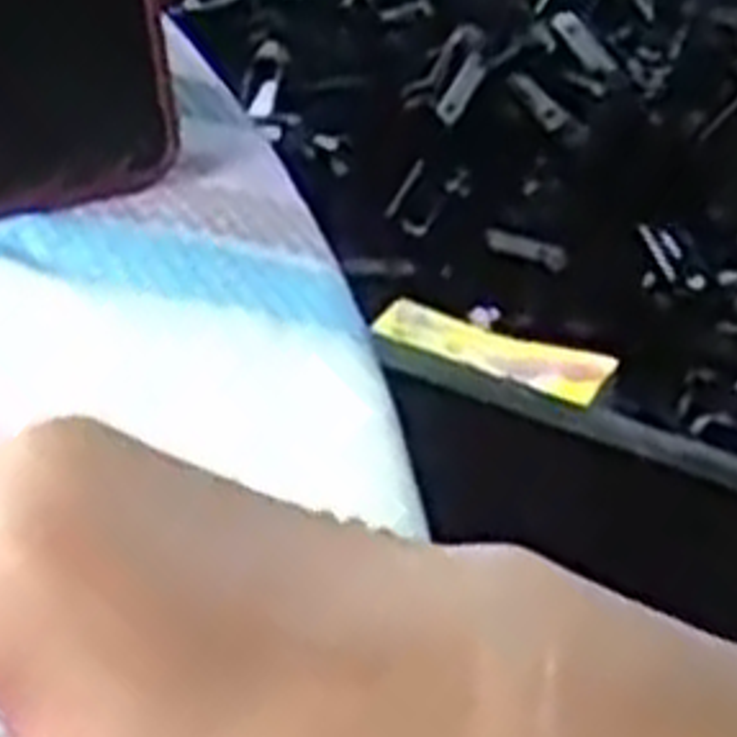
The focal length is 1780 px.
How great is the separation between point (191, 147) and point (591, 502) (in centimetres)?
26.0

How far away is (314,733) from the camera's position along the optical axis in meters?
0.253

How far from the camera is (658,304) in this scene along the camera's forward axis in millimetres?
897

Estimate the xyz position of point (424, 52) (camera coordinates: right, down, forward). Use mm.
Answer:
(29, -163, 922)

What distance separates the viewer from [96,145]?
467 millimetres

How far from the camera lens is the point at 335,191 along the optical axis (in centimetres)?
85.4

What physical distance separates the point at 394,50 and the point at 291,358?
520mm

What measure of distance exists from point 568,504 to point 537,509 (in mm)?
16

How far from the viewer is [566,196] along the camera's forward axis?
88.4cm

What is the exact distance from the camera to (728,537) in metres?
0.660

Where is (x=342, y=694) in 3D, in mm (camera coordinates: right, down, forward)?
(-4, 46, 253)

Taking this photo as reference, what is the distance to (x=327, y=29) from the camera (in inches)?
35.25

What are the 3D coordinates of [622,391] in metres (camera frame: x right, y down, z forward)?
(0.117, 0.011, 0.833)

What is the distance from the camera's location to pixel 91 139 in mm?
466

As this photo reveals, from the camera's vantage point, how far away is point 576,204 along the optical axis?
0.884 m
